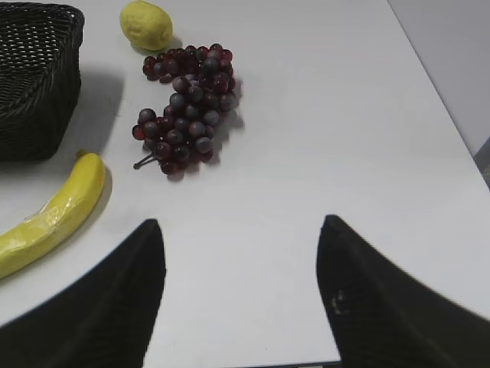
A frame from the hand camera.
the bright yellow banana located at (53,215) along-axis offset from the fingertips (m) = 0.218
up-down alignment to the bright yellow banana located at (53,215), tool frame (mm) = down 117
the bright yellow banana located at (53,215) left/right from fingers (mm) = left 178
